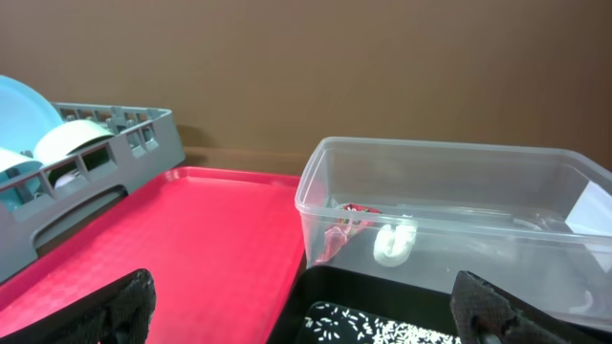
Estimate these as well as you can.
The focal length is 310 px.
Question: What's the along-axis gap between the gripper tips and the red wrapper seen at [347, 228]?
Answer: About 0.162 metres

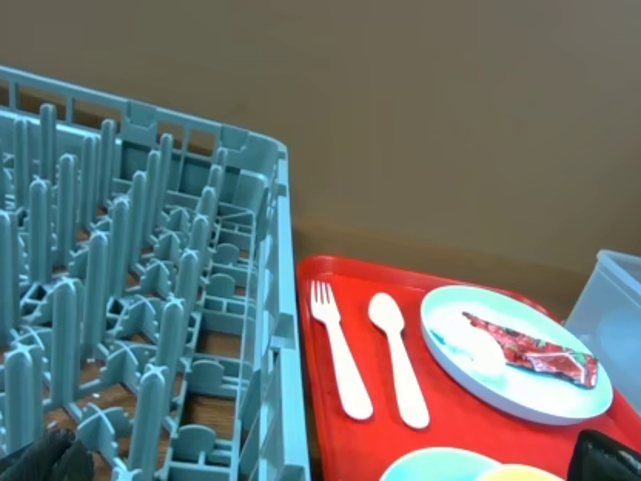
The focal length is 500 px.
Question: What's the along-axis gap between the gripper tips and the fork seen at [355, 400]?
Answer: About 0.209 metres

